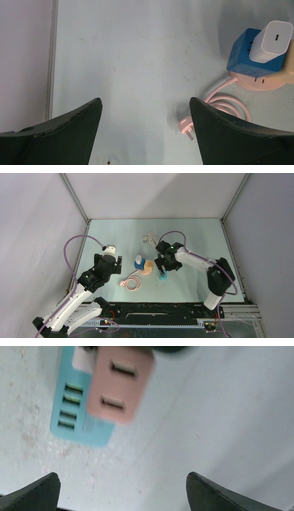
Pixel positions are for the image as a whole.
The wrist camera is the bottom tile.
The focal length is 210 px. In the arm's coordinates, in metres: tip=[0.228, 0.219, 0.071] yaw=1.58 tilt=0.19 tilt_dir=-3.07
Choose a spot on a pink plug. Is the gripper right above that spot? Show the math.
Pink plug: at (119, 382)
Spot straight below the gripper: (123, 423)
Gap right in the picture: about 0.001 m
Gap up in the picture: about 0.071 m
Picture right, in the arm's axes = (cos(yaw), sin(yaw)) = (cos(1.58), sin(1.58)) = (-0.009, 1.000)
Picture up, in the arm's axes = (-sin(yaw), cos(yaw)) = (-1.000, -0.009)
Move = gap right * picture right + gap up * picture up = 0.001 * (-0.009, 1.000) + 0.071 * (-1.000, -0.009) = (-0.071, 0.000) m
Target = tip + move = (0.228, 0.219) + (-0.071, 0.000) = (0.157, 0.219) m
Length of the move = sqrt((-0.071)^2 + 0.000^2) = 0.071 m
Lined up (within 0.02 m)? 0.071 >= 0.02, so no
